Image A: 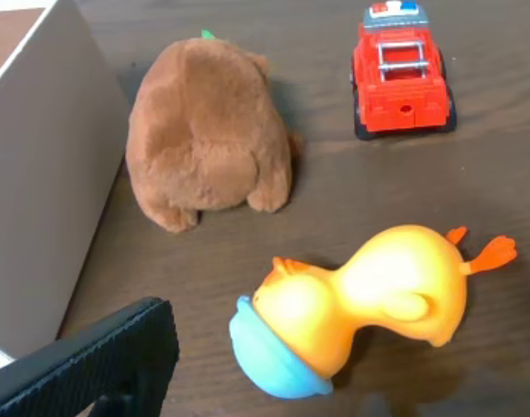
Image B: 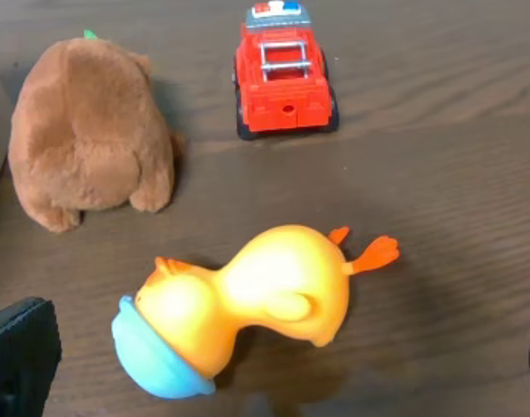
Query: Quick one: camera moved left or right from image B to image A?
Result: left
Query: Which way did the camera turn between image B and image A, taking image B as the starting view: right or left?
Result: left
